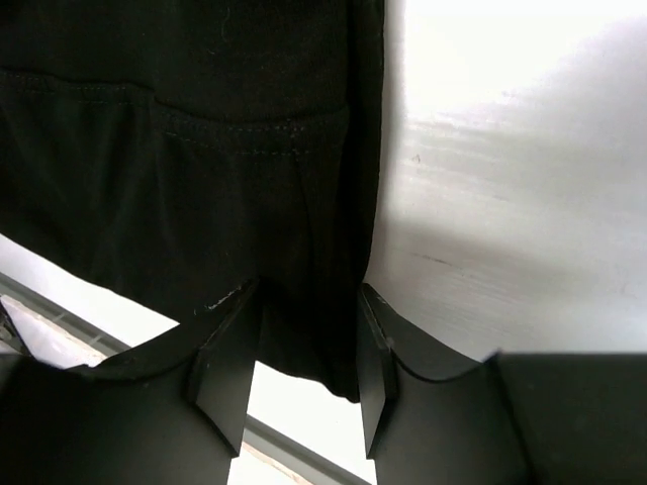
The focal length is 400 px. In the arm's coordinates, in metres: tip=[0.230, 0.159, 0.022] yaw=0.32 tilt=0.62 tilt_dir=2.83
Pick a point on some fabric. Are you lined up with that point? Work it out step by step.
Fabric: at (189, 141)
Spot straight below the gripper: (307, 292)
Offset right in the image ~ -0.043 m
Offset up in the image ~ 0.052 m
Image right, in the arm's axes = (cos(yaw), sin(yaw)) = (cos(0.32), sin(0.32)) = (0.949, 0.315)
Image up, in the arm's axes = (-sin(yaw), cos(yaw)) = (-0.315, 0.949)
Move = offset right * image right + offset up * image up = -0.043 * (0.949, 0.315) + 0.052 * (-0.315, 0.949) = (-0.057, 0.036) m
Target = tip + move = (0.230, 0.159) + (-0.057, 0.036) = (0.173, 0.195) m
Distance to move = sqrt((-0.057)**2 + 0.036**2) = 0.067 m
Lined up (within 0.02 m)? 0.067 >= 0.02, so no
